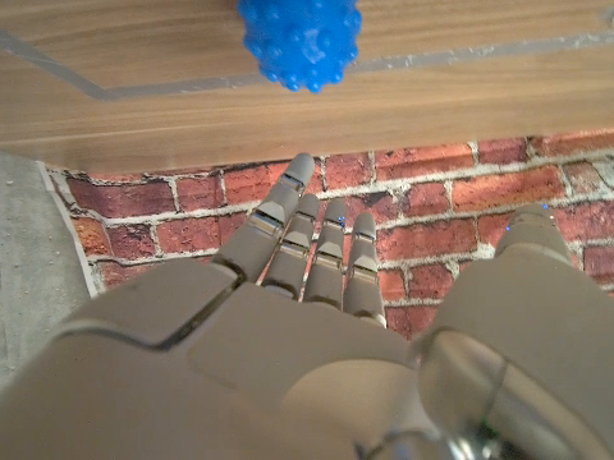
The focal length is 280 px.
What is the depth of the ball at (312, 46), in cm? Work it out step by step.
Actual span ≈ 5.5 cm
Opposite edges: (244, 46), (357, 46)
Span in pixels = 357 - 244 = 113 px
Depth = focal length · actual span / span in pixels = 280 · 5.5 / 113 = 13.6 cm
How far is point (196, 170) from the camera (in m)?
0.544
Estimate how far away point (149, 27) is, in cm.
18.4
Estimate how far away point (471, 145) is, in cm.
52.3
